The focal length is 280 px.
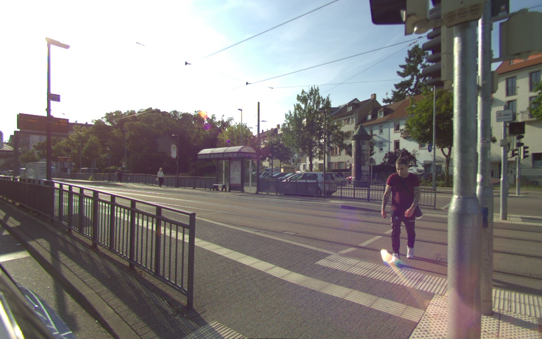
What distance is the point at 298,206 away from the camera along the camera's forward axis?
39.6ft

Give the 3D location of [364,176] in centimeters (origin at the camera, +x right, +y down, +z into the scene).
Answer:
(820, 69, 2367)

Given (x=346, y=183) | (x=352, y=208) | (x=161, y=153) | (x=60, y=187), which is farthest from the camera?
(x=161, y=153)

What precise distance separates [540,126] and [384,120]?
2064 cm

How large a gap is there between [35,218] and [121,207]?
7.22 ft

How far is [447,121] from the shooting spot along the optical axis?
85.1 feet

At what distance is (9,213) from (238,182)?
40.8 ft

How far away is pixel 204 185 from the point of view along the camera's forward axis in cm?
2214

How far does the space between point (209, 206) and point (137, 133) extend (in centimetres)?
3768

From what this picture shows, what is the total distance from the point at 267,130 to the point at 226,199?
20970 mm

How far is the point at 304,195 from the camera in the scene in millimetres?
15992

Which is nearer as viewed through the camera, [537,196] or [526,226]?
[526,226]

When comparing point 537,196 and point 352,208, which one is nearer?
point 352,208

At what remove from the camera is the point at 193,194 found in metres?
18.1

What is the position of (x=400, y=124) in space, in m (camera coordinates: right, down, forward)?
(21.65, -6.93, 45.58)

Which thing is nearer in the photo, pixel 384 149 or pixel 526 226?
pixel 526 226

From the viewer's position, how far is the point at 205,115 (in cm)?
7050

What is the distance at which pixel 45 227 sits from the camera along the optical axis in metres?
6.16

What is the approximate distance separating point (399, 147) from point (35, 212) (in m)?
47.5

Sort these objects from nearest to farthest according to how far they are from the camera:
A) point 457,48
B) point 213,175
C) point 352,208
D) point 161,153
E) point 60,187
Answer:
point 457,48
point 60,187
point 352,208
point 213,175
point 161,153

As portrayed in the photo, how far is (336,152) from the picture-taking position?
60344mm

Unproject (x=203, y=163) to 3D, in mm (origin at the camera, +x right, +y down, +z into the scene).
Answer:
(-9783, -722, 43439)

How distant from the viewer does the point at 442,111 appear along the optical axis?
26323mm
